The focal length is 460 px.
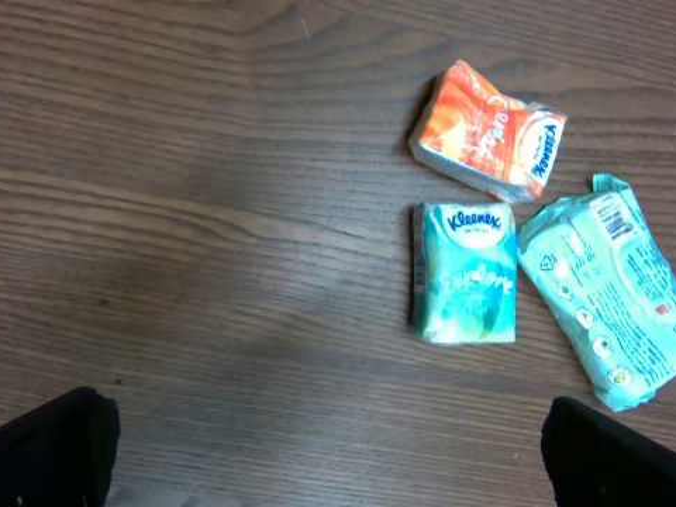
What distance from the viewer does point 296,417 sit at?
0.848 feet

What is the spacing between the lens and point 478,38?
0.274 m

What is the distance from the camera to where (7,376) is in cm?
23.8

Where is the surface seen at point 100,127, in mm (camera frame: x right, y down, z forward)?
(-129, -69, 244)

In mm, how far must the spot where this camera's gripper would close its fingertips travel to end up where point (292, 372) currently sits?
168

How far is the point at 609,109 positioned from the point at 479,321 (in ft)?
0.534

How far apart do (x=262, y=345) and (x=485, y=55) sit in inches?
8.46

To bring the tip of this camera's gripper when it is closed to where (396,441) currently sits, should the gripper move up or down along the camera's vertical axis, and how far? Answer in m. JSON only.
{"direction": "down", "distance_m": 0.075}

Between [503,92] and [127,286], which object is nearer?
[127,286]

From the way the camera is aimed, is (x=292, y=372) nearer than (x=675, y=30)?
Yes

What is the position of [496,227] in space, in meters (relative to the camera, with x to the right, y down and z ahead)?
(0.083, -0.014, 0.242)

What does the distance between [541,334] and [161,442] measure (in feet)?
0.752

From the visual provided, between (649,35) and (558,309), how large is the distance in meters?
0.185

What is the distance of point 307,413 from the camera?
0.851 ft

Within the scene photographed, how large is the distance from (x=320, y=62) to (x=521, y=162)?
124mm

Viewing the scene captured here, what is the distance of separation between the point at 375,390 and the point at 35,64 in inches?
10.21

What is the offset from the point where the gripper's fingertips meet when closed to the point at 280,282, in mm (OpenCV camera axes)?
(-29, -18, 162)

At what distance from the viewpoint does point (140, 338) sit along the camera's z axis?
24.7cm

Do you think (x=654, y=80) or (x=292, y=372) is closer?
(x=292, y=372)

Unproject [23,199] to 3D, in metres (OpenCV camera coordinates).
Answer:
(-0.169, -0.029, 0.239)

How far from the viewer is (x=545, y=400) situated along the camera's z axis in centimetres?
27.9

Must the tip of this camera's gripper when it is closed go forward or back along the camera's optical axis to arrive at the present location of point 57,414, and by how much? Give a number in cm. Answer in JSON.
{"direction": "back", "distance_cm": 1.7}

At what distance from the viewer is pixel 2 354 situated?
23.8cm

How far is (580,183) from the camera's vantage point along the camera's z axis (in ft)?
0.927

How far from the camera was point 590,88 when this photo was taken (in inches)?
11.18
